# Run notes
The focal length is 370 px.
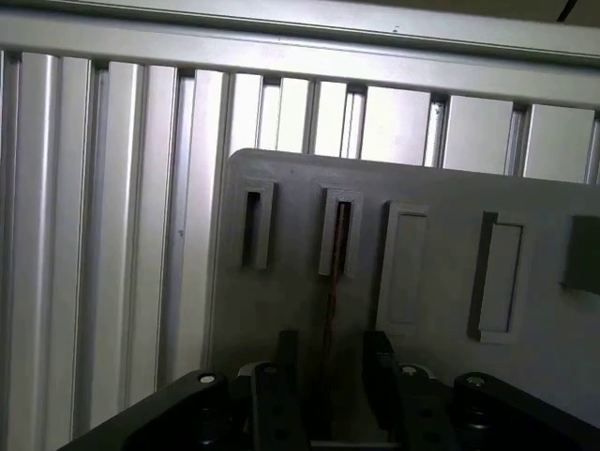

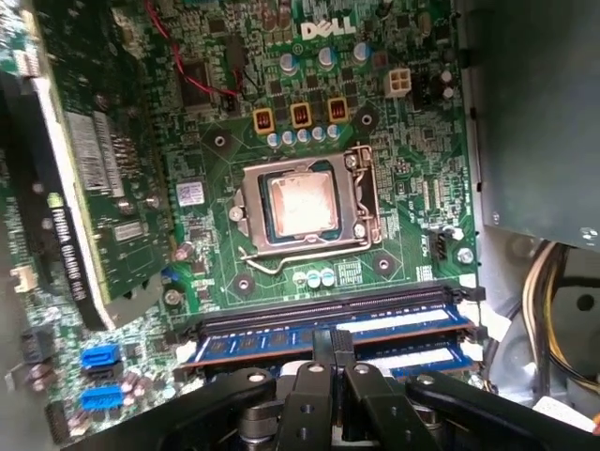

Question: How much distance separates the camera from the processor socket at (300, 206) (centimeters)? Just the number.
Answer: 18.8

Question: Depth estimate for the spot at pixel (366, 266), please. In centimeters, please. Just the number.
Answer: 19.7

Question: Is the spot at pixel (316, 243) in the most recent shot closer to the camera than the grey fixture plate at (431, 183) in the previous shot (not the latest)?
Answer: no

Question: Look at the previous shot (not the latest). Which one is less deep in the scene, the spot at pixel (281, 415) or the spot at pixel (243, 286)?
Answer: spot at pixel (281, 415)

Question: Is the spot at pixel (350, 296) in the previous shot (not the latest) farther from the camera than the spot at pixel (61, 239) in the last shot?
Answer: yes

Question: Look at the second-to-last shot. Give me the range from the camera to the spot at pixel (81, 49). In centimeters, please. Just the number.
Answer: 16.7

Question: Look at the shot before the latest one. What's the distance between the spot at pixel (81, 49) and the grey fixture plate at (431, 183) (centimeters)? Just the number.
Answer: 17.0

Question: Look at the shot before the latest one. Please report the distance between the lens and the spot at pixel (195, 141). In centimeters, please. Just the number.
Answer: 17.2

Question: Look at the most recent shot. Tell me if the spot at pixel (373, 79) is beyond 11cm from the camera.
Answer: yes

